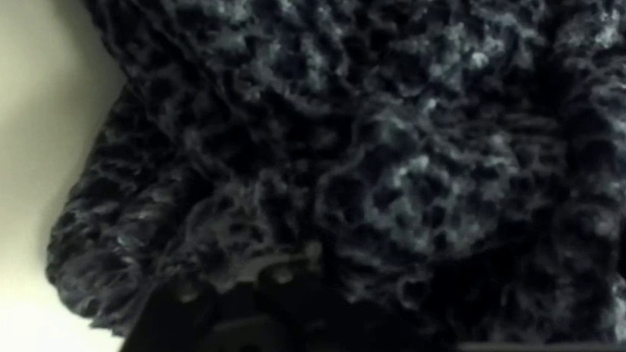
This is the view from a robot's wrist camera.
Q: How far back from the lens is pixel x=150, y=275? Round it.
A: 0.21 meters.
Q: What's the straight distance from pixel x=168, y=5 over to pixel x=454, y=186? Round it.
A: 0.10 meters.
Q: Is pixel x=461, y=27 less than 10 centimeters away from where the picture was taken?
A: No.
